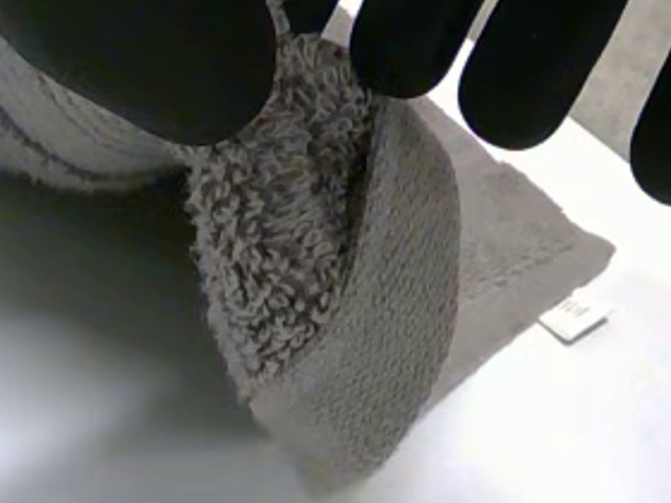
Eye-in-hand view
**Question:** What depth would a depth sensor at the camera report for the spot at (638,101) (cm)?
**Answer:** 61.4 centimeters

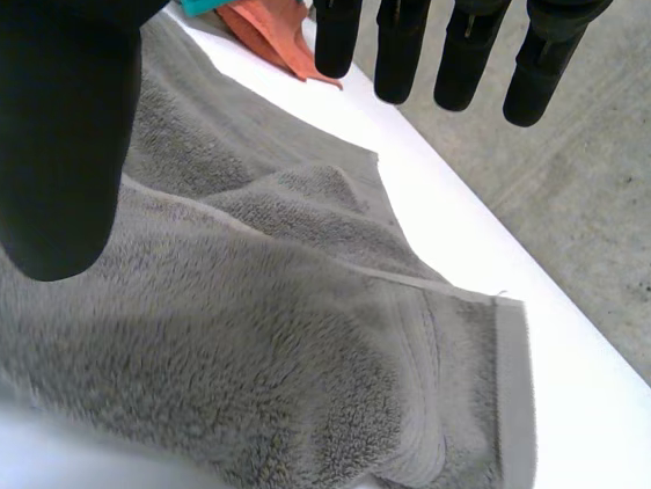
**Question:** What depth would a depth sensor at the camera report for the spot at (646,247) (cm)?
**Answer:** 55.4 centimeters

